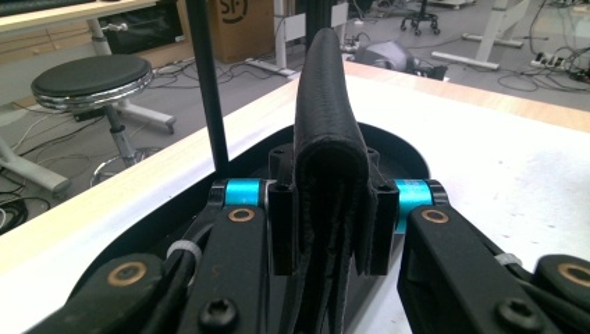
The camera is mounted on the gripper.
> depth from camera for the surface at column 35, row 305
Use cm. A rough figure will do.
20cm
> What's the depth to the surface at column 448, row 145? Use cm. A rough figure will do.
34cm
> Estimate the camera's range to the surface at column 477, row 102. Use cm. A rough figure will do.
45cm
